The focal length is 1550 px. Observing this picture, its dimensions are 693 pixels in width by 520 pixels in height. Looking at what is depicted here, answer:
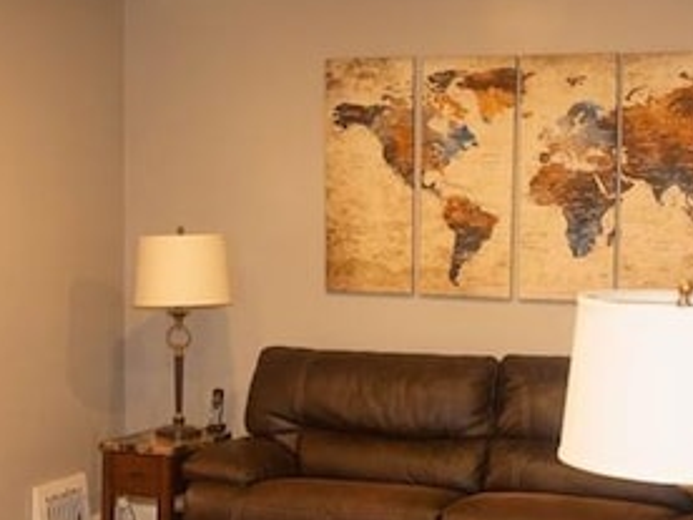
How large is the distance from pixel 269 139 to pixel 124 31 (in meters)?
0.88

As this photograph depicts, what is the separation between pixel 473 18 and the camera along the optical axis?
6.47 metres

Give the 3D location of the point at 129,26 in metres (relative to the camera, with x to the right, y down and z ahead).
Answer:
(-0.99, -1.06, 7.06)

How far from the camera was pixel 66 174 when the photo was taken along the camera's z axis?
21.9ft

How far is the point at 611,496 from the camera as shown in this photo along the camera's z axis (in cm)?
575

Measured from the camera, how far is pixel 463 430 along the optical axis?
6153mm

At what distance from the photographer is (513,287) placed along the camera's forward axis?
6.45 m

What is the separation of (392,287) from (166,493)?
53.1 inches

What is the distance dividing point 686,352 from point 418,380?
12.7 ft

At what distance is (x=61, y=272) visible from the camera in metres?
6.66

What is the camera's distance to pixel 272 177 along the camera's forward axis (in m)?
6.83

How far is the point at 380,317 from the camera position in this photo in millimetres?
6685

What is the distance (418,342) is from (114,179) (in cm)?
159

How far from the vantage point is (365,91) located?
6626mm

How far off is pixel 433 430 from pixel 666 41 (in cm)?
179

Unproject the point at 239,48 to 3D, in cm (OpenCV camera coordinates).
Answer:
(-47, -93, 686)

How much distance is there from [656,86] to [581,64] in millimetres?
319

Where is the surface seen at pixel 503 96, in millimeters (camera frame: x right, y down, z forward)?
(643, -668, 6416)
